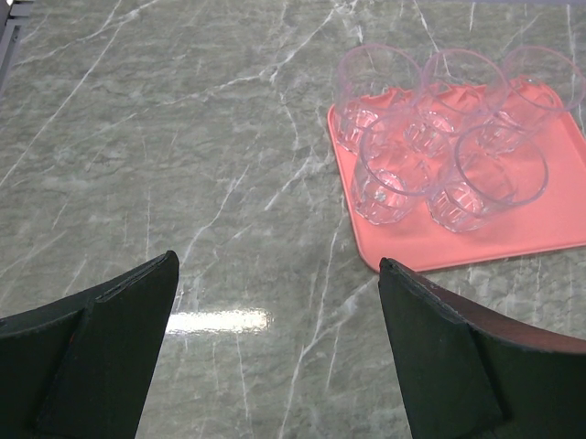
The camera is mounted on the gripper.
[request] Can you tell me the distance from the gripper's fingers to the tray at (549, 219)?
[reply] 38.4 cm
